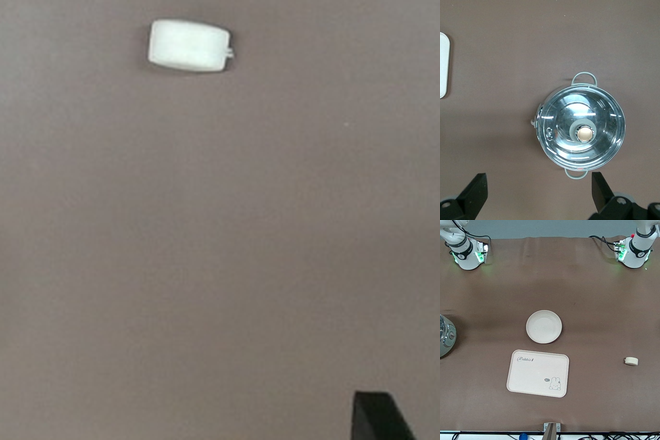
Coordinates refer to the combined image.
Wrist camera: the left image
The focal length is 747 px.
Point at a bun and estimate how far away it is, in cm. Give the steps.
Position in the image: (191, 43)
Edge pixels: (150, 40), (233, 52)
Size in the image = sqrt((233 - 150)**2 + (52 - 40)**2) = 84 px
Real size ~ 6.7 cm
Depth = focal length * real size / size in the image = 747 * 6.7 / 84 = 59.6 cm
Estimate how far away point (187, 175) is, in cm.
62.3
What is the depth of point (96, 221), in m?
0.628
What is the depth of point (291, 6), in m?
0.609
